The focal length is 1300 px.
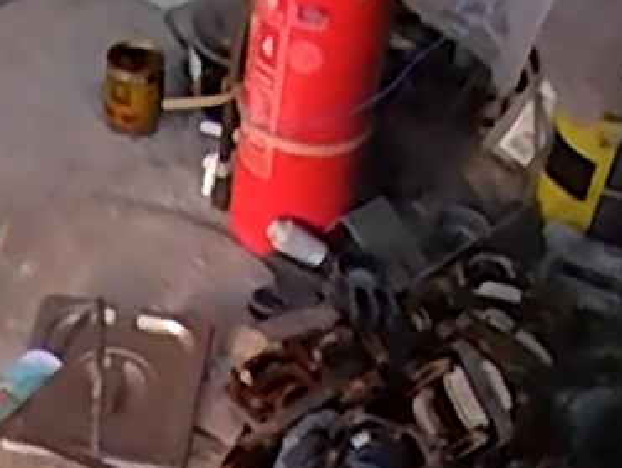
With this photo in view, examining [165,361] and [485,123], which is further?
[485,123]

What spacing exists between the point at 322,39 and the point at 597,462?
1.343ft

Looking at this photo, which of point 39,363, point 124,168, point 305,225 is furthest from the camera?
point 124,168

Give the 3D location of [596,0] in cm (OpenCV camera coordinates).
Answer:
(15.5, -12.7, 71.8)

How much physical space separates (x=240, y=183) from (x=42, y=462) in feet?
1.15

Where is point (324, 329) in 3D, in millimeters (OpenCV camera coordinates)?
(12, 87, 1188)

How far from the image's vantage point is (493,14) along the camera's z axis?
0.76 metres

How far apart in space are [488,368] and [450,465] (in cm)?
8.0

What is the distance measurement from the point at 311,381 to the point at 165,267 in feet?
0.75

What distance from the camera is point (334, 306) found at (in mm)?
1202

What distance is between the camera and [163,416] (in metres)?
1.10

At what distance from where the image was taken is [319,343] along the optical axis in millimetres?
1181

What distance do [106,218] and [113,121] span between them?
14.1cm

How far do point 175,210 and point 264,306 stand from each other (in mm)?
164

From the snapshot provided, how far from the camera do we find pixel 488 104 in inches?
56.44

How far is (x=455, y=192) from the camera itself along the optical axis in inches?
57.18

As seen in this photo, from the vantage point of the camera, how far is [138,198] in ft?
4.37

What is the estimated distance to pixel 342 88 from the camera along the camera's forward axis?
3.782 ft

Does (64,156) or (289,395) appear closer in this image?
(289,395)

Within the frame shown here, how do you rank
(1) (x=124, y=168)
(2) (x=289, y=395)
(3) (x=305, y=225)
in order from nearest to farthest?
1. (2) (x=289, y=395)
2. (3) (x=305, y=225)
3. (1) (x=124, y=168)

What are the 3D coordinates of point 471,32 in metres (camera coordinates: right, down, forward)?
(0.094, -0.118, 0.766)

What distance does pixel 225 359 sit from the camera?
1.17 m

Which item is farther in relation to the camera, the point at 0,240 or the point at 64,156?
the point at 64,156
